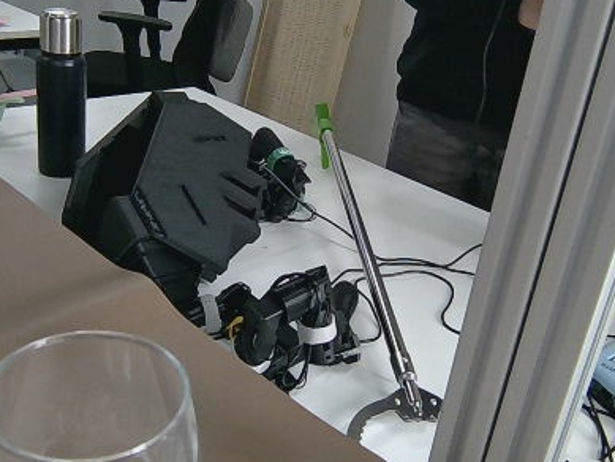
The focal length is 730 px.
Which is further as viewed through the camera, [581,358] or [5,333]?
[5,333]

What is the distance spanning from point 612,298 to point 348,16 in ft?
7.489

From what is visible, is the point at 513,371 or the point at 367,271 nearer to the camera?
the point at 513,371

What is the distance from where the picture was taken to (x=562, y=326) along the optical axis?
0.348m

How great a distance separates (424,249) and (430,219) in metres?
0.116

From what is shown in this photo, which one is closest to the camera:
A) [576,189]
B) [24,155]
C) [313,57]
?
[576,189]

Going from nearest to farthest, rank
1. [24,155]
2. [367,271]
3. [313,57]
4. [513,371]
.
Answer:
[513,371]
[367,271]
[24,155]
[313,57]

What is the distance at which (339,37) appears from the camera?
2535mm

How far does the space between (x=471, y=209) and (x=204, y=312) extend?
0.591 metres

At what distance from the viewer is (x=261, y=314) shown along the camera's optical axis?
64.0 centimetres

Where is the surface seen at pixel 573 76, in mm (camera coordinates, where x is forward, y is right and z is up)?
(315, 114, 66)

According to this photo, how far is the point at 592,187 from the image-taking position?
0.323m

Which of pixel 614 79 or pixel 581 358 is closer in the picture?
pixel 614 79

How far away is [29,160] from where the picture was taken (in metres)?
1.145

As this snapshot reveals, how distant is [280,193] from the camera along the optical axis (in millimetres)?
1038

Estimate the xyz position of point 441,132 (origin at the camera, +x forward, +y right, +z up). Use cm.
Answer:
(130.1, 23.9, 17.6)

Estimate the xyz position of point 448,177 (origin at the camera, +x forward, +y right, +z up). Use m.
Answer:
(1.331, 0.255, 0.096)

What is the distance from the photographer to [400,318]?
2.828 feet

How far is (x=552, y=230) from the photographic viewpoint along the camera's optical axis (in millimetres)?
341

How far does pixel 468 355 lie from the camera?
386 millimetres

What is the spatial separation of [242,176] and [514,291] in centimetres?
54.1

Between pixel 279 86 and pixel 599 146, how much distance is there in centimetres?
250.0

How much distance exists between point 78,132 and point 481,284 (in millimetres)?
860
